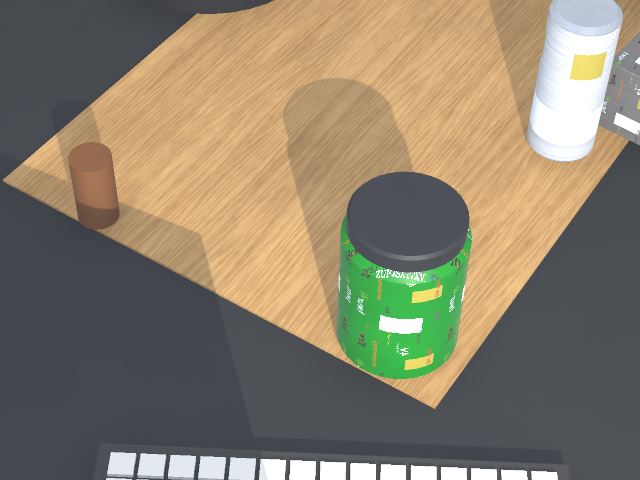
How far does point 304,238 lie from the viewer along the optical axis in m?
0.99

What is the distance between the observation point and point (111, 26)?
1.16 metres

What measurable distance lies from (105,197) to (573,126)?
358mm

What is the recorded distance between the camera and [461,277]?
2.777ft

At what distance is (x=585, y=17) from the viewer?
3.138ft

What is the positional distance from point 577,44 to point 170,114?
0.33 m

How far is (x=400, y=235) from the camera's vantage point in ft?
2.70

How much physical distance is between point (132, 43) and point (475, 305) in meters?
0.40

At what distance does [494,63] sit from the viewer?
1.13 meters

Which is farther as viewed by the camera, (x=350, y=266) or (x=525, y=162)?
(x=525, y=162)

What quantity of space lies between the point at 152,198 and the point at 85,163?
0.253 feet

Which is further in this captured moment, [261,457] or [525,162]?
[525,162]

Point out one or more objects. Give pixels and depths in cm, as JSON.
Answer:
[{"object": "jar", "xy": [402, 274], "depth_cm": 82.1}]

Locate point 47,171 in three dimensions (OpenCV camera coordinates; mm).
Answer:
(-212, -53, 1031)

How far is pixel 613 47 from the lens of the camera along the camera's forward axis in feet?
3.18

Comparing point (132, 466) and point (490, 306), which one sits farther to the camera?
point (490, 306)

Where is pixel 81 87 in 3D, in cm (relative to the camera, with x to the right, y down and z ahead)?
(-19.8, -12.7, 110.2)

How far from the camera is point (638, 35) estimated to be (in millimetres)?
1054
